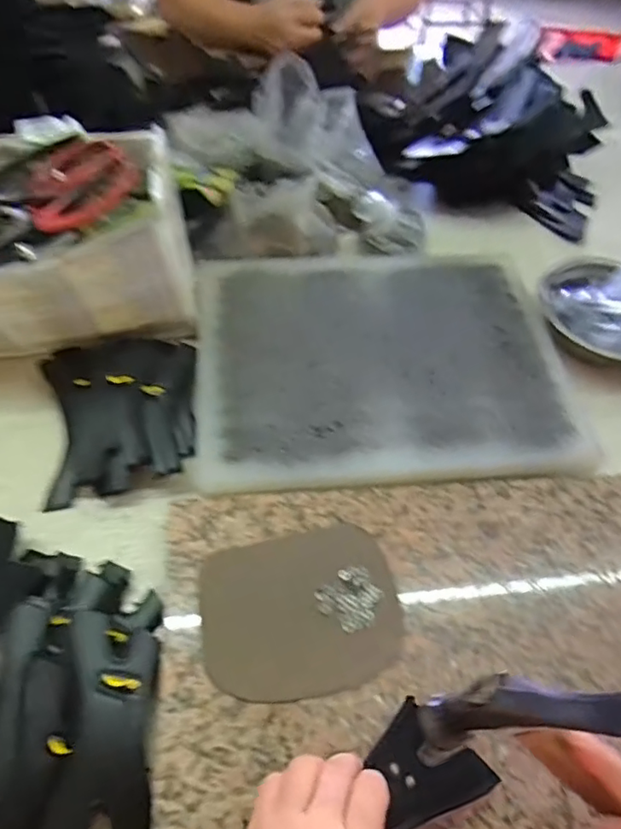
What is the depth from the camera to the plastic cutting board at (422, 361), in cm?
57.4
